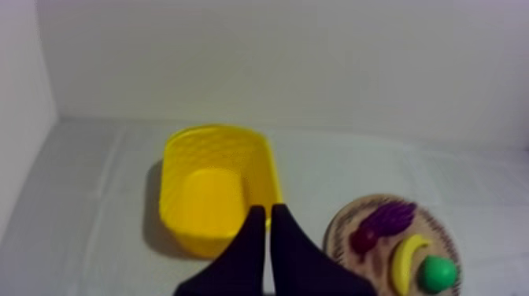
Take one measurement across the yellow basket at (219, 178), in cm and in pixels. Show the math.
True size ≈ 19.7 cm
Edges: (159, 201), (276, 177)
Apparent size = √((276 - 159)² + (201 - 177)²) = 119 px
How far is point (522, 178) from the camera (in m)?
0.82
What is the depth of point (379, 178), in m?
0.71
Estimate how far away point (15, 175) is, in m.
0.50
